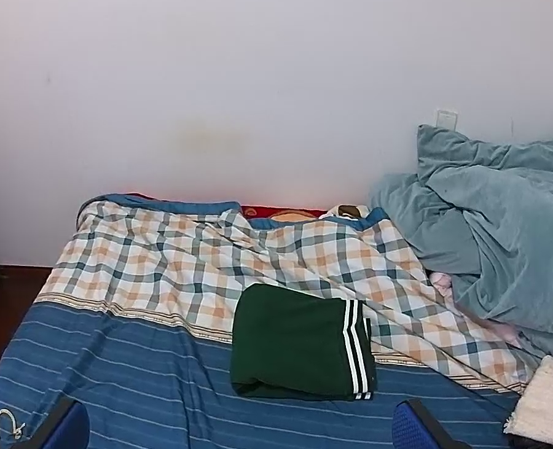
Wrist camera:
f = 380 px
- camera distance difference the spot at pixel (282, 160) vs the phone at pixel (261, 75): no phone visible
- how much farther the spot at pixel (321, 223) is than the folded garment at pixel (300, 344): 34.6 cm
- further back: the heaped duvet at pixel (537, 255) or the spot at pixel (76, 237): the spot at pixel (76, 237)
